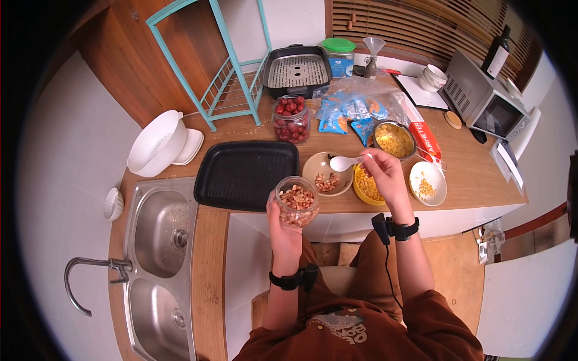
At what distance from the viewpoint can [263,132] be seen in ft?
1.97

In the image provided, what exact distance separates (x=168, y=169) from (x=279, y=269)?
587mm

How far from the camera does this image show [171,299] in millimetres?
569

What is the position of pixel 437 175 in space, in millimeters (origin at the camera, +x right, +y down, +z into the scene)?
(453, -66, 489)

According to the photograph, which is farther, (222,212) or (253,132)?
(253,132)

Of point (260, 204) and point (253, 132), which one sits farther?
point (253, 132)

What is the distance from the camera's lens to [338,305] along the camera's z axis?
0.50m

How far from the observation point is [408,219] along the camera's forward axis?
31.3 centimetres

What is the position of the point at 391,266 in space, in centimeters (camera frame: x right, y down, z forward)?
(22.9, 18.0, 40.5)

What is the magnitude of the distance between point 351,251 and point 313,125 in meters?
0.87

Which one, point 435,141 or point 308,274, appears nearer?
point 308,274

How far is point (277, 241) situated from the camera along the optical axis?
0.36 metres

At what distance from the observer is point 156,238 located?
639 millimetres

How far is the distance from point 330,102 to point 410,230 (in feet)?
1.62

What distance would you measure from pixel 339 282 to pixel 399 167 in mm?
546

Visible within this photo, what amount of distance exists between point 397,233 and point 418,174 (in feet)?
0.90

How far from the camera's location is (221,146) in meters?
0.57

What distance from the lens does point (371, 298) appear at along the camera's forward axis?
0.53m

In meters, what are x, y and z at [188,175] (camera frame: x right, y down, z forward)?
(-0.397, -0.072, 0.563)

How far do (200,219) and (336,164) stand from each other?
427mm

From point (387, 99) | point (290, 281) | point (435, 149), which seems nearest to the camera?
point (290, 281)

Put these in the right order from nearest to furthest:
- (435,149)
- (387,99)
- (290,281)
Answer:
1. (290,281)
2. (435,149)
3. (387,99)

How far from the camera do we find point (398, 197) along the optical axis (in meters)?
0.31
